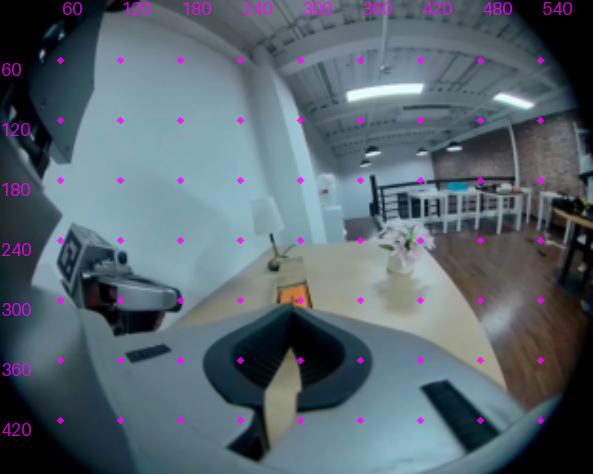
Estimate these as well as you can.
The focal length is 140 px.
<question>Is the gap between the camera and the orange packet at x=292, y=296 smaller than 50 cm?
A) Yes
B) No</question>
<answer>A) Yes</answer>
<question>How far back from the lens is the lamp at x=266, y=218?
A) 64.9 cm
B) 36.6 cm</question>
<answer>A) 64.9 cm</answer>
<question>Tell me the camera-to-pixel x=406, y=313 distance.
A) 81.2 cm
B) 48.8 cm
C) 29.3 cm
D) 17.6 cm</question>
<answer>C) 29.3 cm</answer>
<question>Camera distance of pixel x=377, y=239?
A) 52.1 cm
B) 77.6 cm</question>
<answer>B) 77.6 cm</answer>
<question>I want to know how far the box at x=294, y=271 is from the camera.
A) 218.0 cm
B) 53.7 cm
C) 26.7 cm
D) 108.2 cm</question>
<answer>B) 53.7 cm</answer>
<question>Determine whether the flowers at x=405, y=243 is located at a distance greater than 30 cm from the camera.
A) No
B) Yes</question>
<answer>B) Yes</answer>
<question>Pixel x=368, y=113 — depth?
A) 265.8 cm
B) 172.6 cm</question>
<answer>A) 265.8 cm</answer>
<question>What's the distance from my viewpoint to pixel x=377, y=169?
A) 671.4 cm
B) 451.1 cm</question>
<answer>B) 451.1 cm</answer>
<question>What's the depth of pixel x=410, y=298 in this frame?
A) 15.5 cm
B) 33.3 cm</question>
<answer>B) 33.3 cm</answer>
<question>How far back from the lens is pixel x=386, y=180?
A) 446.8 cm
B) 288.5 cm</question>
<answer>A) 446.8 cm</answer>
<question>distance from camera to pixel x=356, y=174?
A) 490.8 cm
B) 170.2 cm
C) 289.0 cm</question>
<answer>A) 490.8 cm</answer>
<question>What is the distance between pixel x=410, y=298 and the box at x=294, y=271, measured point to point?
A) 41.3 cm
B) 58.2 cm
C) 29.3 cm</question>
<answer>A) 41.3 cm</answer>
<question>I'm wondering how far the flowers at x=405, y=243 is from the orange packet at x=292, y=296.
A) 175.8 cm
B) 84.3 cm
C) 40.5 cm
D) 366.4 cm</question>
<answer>C) 40.5 cm</answer>
